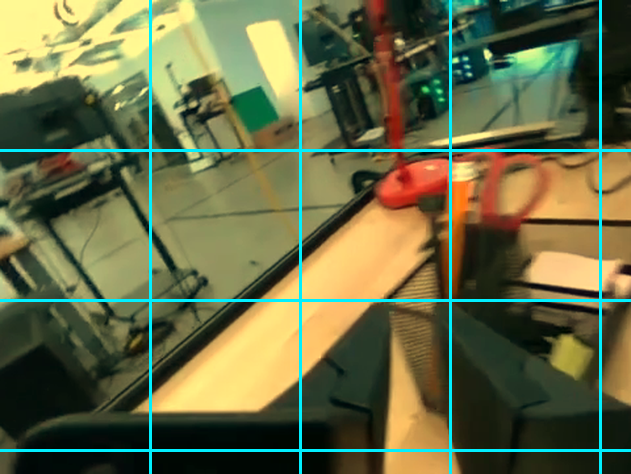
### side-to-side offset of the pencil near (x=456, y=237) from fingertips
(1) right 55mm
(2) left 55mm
1

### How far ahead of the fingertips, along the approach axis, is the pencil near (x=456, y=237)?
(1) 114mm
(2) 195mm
2

